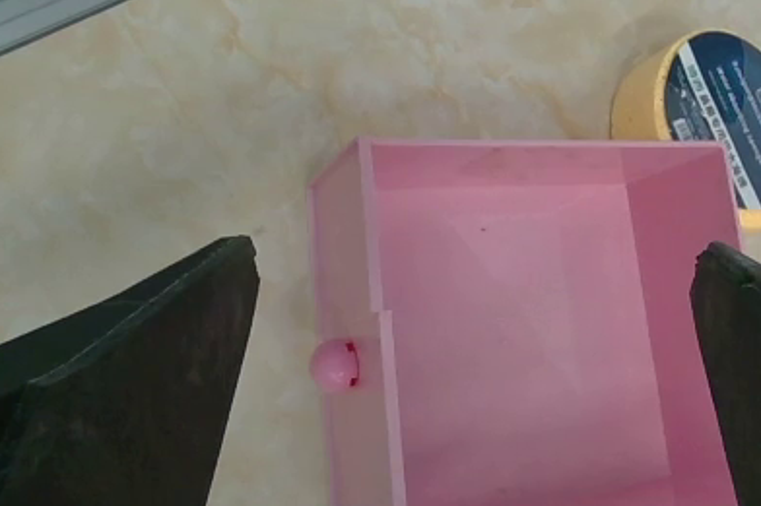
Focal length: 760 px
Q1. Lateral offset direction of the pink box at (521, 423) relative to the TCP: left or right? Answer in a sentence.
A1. The pink box at (521, 423) is positioned to the gripper's right.

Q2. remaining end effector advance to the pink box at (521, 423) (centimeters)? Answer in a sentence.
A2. The approach-axis offset between the TCP and the pink box at (521, 423) is 4.4 centimeters.

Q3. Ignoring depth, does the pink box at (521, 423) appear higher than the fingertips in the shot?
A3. No.

